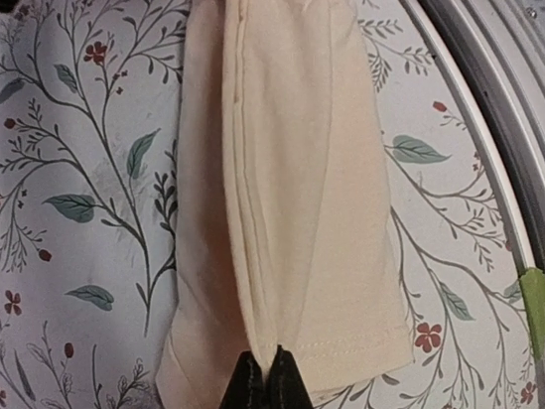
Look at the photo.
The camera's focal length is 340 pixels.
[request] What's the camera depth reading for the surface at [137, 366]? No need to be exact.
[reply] ~14 centimetres
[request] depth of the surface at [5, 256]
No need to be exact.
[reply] ~14 centimetres
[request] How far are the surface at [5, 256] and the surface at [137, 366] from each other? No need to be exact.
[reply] ~9 centimetres
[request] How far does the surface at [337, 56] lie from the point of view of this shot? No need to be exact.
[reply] ~15 centimetres
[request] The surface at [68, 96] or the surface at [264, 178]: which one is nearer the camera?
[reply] The surface at [264, 178]
